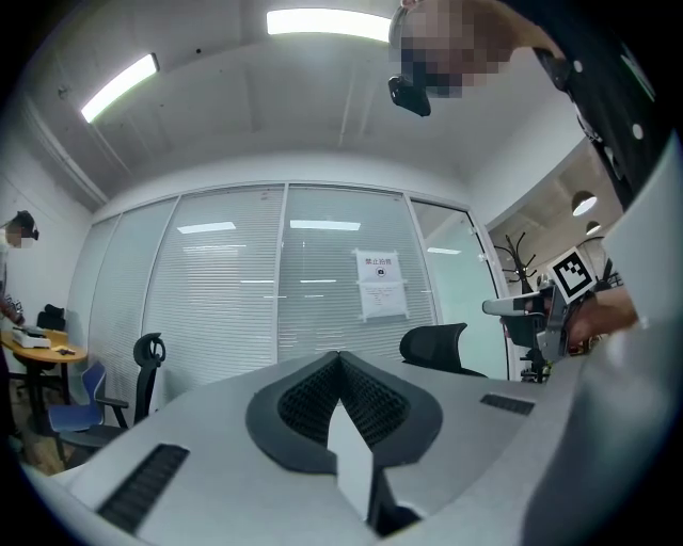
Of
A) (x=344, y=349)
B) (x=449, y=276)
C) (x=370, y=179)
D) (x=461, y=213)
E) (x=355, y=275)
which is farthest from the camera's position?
(x=461, y=213)

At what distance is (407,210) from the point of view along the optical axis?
1348mm

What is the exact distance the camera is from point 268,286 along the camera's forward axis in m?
0.94

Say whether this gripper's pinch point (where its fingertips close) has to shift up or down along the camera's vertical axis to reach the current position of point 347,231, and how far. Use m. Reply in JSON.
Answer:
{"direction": "up", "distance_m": 0.352}

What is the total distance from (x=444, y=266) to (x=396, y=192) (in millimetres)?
809

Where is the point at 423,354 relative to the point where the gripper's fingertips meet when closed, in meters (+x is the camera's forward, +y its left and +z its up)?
(0.411, -0.302, -0.252)

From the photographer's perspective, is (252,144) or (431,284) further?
(252,144)

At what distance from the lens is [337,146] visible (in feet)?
5.03

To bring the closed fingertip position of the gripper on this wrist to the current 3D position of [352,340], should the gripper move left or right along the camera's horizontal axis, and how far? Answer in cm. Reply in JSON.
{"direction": "right", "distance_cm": 7.0}

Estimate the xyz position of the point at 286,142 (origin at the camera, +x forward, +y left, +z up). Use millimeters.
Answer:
(1464, 592, 1460)

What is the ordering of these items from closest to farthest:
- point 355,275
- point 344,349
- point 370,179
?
point 344,349, point 355,275, point 370,179

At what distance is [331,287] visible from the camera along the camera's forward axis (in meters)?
1.00

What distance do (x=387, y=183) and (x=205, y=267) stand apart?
1690 mm

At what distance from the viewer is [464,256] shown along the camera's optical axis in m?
1.35

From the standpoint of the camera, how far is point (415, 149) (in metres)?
1.76

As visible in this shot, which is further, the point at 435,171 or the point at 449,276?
the point at 435,171

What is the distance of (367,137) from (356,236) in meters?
1.60

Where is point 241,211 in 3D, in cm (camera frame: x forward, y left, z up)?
(109.7, 75.9, 47.5)

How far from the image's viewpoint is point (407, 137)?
5.592ft

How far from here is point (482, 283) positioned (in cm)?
129.2

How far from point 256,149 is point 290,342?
1.90m

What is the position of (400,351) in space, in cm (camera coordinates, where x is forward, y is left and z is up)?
(67.4, -28.2, -36.5)

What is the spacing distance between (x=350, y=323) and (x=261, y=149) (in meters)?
1.91

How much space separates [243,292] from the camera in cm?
90.7

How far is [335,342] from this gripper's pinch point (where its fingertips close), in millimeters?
865

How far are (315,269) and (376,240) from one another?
0.50 metres
